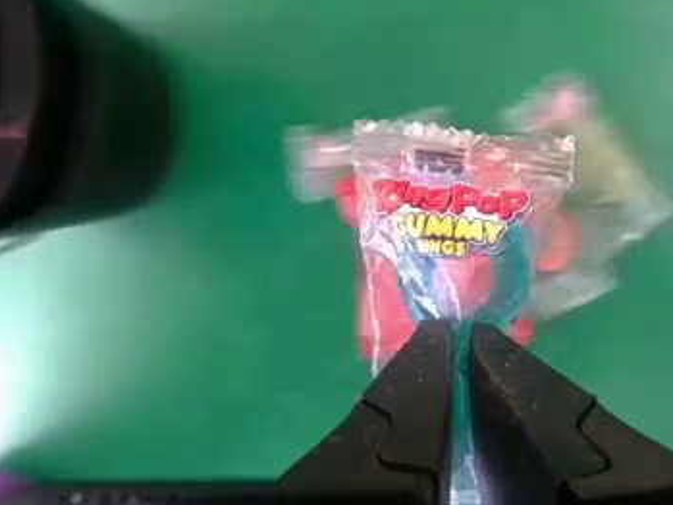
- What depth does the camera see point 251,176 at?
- approximately 332mm
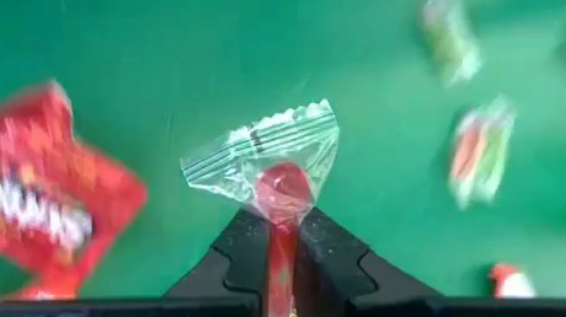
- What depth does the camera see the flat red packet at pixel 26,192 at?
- approximately 157mm
